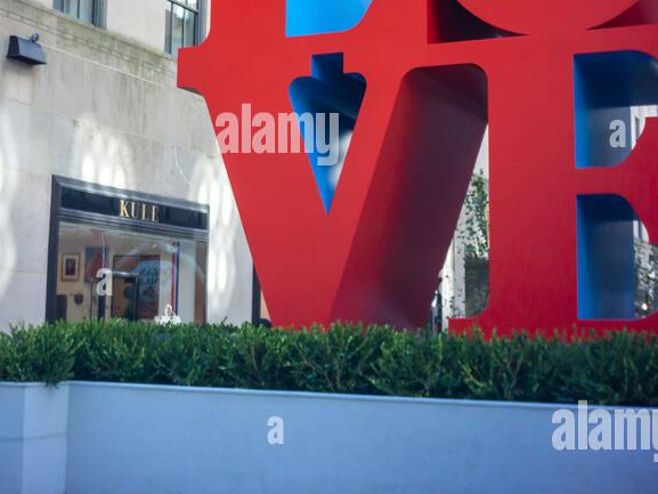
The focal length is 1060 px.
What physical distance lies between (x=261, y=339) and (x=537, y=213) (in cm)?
252

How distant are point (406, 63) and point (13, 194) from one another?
8146mm

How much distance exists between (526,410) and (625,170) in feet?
7.95

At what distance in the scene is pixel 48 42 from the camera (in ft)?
52.6

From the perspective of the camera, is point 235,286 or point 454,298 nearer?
point 235,286

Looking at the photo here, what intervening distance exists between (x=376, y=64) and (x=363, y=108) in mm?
416

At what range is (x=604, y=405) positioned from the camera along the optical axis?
272 inches

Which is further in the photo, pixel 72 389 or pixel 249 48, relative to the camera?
pixel 249 48

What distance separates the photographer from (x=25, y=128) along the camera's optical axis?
15.6m

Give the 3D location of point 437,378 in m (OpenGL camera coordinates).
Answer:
(0.73, -0.89, -7.33)

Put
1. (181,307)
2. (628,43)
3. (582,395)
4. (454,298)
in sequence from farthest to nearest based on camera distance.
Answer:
1. (454,298)
2. (181,307)
3. (628,43)
4. (582,395)

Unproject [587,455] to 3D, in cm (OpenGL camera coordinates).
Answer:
(161, -130, -678)

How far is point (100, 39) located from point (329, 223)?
9203 millimetres

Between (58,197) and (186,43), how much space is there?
4.85 metres

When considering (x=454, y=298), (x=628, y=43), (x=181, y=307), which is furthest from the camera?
(x=454, y=298)

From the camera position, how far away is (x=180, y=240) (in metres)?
19.4

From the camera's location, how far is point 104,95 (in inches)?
679

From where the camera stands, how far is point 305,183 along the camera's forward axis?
9.51 meters

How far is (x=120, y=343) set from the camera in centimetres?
825

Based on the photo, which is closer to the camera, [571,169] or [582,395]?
[582,395]

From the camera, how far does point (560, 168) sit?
28.4ft

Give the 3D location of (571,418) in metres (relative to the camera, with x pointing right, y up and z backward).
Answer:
(1.53, -1.08, -6.85)

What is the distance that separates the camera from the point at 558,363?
718 centimetres
